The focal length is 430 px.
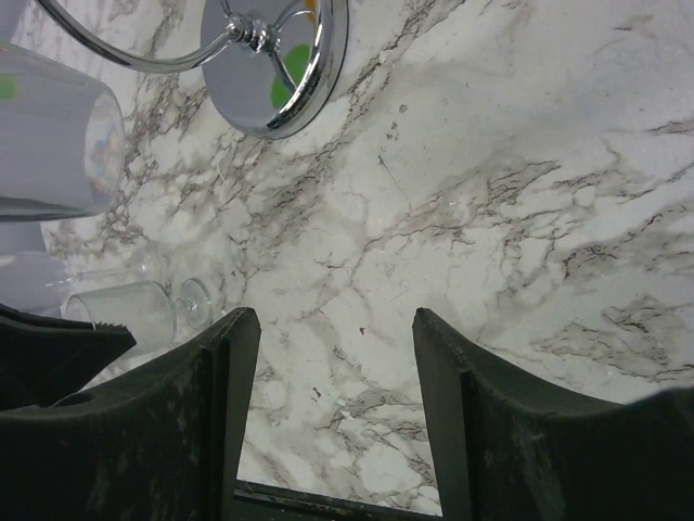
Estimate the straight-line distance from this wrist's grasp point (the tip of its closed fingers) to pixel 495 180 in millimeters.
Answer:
142

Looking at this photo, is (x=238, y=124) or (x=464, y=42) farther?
(x=238, y=124)

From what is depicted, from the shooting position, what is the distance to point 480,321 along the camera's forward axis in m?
0.257

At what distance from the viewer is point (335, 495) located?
360 mm

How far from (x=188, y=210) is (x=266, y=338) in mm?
161

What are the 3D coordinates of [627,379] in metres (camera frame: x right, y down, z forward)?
(0.140, 0.058, 0.212)

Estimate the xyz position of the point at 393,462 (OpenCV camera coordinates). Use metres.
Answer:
(0.032, 0.148, 0.315)

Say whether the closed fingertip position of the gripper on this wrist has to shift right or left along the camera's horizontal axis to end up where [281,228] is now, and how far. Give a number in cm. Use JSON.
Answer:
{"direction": "left", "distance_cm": 5.1}

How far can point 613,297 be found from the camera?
0.211m

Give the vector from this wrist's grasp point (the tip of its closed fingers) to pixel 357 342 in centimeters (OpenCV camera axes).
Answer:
(1.1, 4.0, 17.1)

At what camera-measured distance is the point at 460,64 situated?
0.242 metres

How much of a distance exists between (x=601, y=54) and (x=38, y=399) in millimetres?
418

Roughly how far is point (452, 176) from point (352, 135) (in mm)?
81

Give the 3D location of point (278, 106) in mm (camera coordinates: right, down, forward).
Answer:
(-53, -114, 309)

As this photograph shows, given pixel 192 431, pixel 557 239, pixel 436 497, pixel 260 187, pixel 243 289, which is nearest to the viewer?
pixel 192 431

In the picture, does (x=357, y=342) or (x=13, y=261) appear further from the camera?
(x=13, y=261)

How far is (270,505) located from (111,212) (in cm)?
40.8

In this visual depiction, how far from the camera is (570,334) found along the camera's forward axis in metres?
0.226

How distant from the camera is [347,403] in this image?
1.101 feet

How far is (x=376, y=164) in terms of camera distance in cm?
28.7

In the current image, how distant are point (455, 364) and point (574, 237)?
16.0 centimetres

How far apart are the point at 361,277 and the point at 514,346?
0.375 feet

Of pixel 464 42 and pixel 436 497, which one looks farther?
pixel 436 497

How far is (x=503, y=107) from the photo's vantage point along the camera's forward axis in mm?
231

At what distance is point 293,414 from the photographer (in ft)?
1.244

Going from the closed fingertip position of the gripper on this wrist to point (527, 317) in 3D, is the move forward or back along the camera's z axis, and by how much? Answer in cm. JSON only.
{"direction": "forward", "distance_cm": 9.0}

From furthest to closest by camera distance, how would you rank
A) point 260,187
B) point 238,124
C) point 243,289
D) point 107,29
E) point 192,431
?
point 107,29, point 243,289, point 260,187, point 238,124, point 192,431
